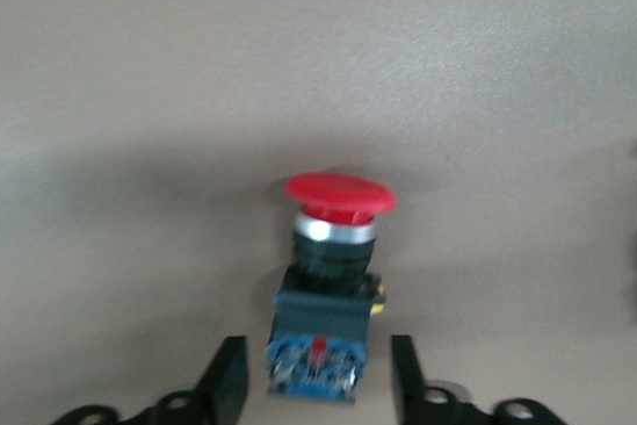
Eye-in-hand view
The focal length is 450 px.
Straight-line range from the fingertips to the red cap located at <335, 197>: 6 cm.
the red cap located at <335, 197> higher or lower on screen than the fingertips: Higher.
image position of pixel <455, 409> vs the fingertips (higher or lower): Lower.
